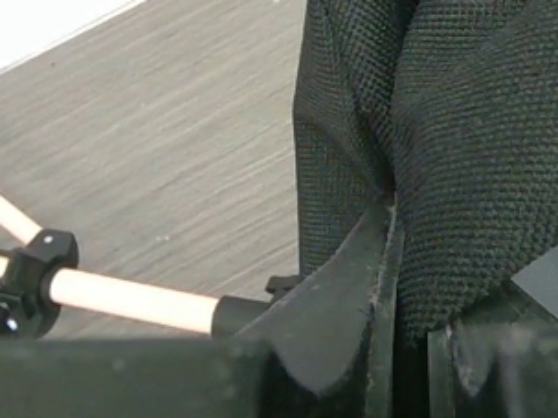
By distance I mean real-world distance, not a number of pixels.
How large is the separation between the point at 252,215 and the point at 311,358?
0.487m

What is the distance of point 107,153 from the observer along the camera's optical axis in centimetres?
63.5

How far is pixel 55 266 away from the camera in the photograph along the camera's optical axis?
46.5cm

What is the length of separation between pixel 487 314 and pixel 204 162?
0.517 meters

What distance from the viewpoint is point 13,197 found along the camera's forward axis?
0.648 m

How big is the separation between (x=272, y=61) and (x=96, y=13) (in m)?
0.185

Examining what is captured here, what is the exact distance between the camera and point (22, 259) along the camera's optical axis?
455mm

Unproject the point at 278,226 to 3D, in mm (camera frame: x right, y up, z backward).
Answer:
(2, -11, -551)

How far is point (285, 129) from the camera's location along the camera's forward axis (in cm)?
58.4

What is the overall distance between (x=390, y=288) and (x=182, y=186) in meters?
0.506

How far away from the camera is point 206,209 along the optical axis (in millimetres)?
579

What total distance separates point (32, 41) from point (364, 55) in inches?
25.38

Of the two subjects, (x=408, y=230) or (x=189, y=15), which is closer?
(x=408, y=230)

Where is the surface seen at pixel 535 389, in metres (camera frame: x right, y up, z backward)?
(0.012, -0.008, -0.035)

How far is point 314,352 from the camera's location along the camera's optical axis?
0.079 m

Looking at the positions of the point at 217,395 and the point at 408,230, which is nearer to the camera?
the point at 217,395

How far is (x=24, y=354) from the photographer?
3.8 centimetres

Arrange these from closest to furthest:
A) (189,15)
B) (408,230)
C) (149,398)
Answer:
(149,398)
(408,230)
(189,15)

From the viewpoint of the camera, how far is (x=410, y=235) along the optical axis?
99mm

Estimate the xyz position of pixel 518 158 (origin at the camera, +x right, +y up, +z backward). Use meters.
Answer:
(0.029, 0.006, -0.092)

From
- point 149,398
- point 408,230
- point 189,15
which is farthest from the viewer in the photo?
point 189,15

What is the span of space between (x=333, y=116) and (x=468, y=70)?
0.033m
